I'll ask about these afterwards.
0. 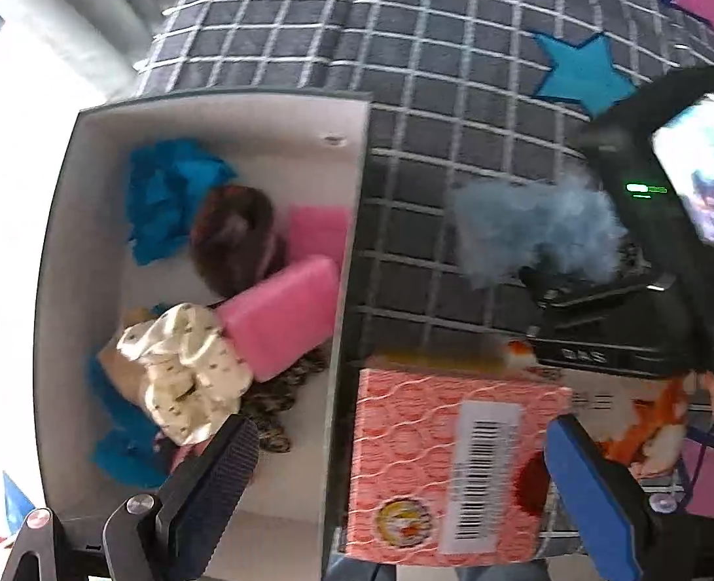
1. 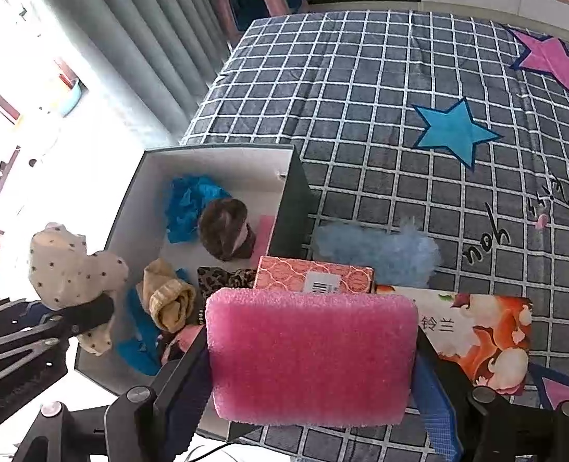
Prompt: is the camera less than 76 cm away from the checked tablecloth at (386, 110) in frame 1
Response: yes

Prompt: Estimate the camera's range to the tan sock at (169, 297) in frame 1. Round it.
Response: Roughly 32 cm.

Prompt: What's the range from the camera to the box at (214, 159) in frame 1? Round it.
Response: The box at (214, 159) in frame 1 sits about 37 cm away.

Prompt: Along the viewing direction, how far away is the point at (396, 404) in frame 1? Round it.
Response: 9 cm.

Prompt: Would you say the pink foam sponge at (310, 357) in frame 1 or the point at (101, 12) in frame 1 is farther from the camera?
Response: That would be the point at (101, 12) in frame 1.

